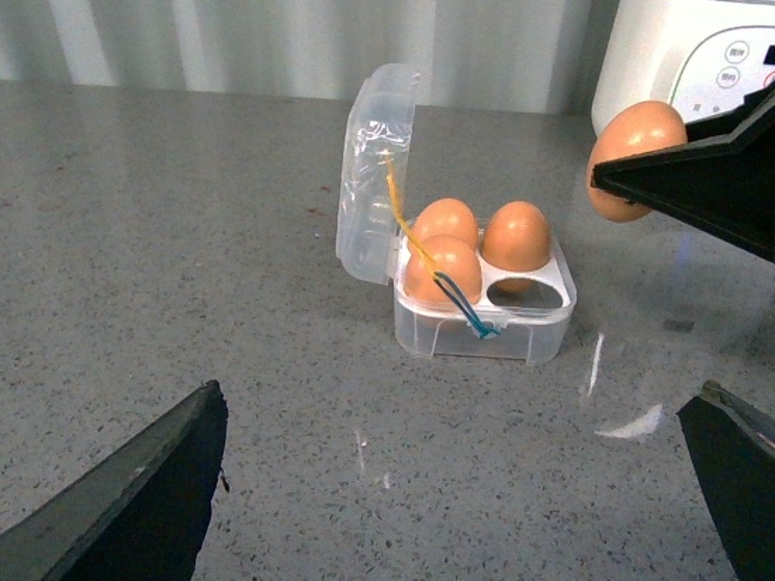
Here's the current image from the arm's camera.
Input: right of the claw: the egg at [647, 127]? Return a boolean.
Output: true
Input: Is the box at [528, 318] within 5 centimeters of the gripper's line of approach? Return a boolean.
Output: false
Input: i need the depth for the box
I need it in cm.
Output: 29.3
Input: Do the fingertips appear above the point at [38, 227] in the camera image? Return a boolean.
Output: false
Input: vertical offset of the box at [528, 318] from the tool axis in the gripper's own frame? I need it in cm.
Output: down: 9.2
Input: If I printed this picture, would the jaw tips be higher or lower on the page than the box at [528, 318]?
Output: lower
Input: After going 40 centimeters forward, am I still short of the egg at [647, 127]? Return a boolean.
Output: false
